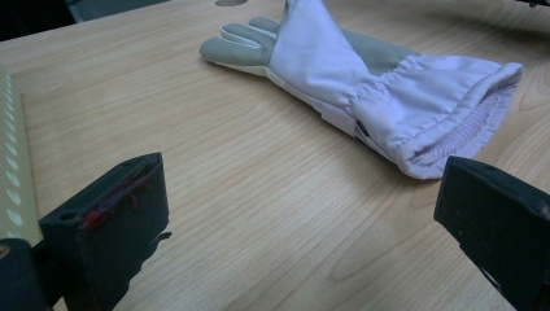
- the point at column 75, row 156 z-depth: 0.188 m
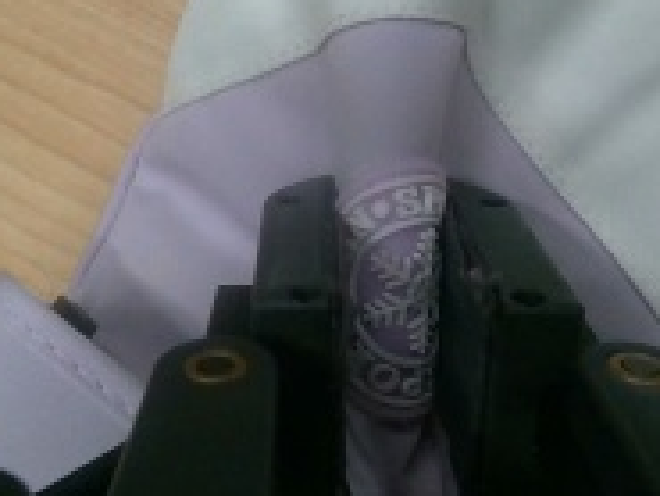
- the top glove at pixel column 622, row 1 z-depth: 0.125 m
